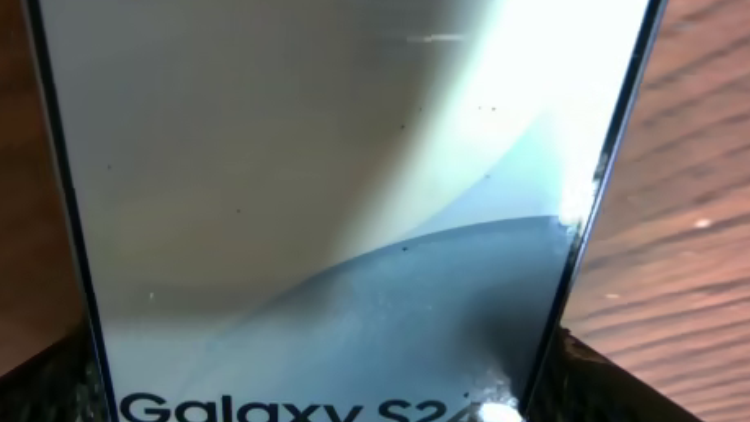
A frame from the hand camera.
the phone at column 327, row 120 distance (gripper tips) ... 2.0 inches
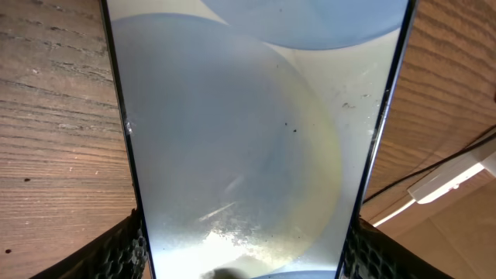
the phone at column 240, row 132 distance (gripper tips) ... 1.6 inches
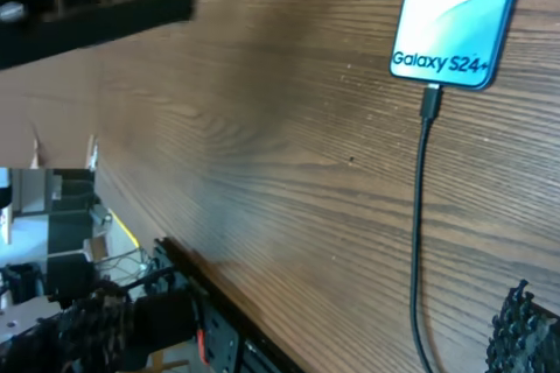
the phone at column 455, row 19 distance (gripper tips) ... 8.4 inches
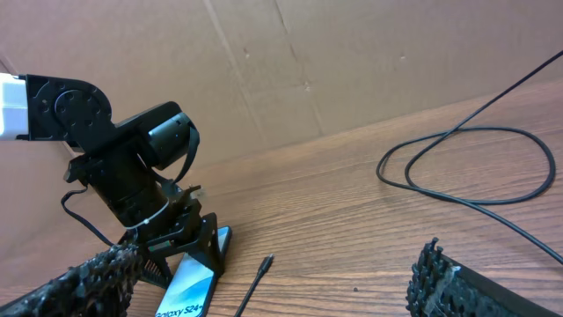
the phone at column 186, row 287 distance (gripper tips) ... 12.8 inches
